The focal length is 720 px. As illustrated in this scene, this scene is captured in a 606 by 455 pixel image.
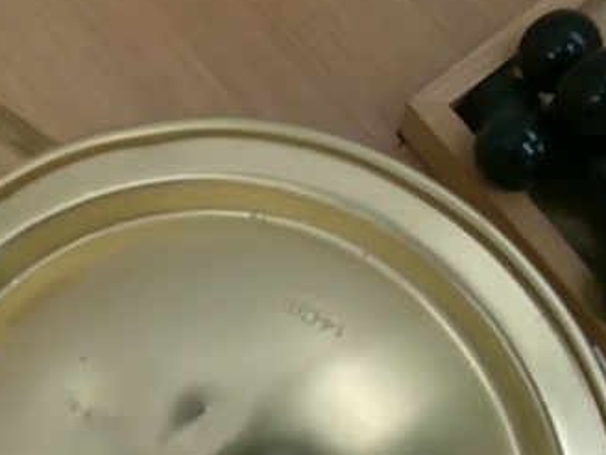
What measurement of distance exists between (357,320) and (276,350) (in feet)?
0.058

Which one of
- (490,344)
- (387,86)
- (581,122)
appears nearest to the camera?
(490,344)

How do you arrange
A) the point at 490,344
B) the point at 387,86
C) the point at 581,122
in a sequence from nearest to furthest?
the point at 490,344 → the point at 581,122 → the point at 387,86

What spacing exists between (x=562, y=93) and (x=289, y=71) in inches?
3.49

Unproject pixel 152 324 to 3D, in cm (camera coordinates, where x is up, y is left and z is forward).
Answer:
(-2.1, 3.2, 14.9)

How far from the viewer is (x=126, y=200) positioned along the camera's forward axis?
0.502ft

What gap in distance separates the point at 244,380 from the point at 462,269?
0.049 metres

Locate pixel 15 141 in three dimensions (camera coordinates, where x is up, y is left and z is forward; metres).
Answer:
(0.019, 0.063, 0.155)

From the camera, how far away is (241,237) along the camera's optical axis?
0.504 feet

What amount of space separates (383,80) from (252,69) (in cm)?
4.1

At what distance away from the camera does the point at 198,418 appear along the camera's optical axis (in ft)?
0.465

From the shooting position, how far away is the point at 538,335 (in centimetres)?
14.2

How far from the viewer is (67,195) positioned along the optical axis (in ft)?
0.497

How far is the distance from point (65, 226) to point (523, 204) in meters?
0.119

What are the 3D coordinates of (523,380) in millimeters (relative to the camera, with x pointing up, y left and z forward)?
(-30, -43, 141)

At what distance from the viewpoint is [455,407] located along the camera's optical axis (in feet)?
0.469

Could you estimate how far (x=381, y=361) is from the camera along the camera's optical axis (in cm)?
14.5

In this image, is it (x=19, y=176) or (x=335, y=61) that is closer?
(x=19, y=176)

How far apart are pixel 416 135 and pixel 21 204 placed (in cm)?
11.4

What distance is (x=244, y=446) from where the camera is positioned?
139 millimetres

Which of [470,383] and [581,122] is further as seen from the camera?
[581,122]

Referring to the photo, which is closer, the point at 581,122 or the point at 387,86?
the point at 581,122

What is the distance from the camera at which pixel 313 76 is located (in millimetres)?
234
